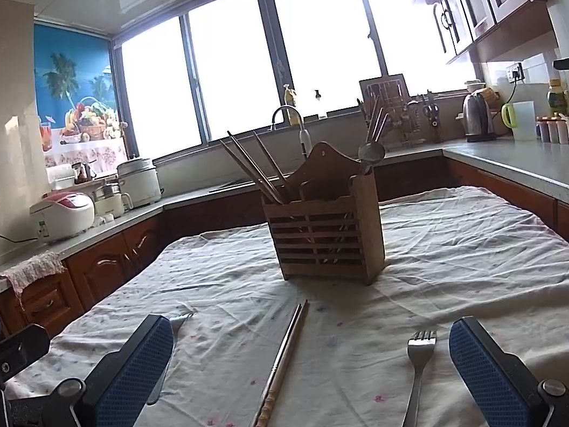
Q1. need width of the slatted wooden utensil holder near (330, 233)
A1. Looks like 14.9 centimetres.

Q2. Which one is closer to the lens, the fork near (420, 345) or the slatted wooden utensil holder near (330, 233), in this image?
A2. The fork is closer to the camera.

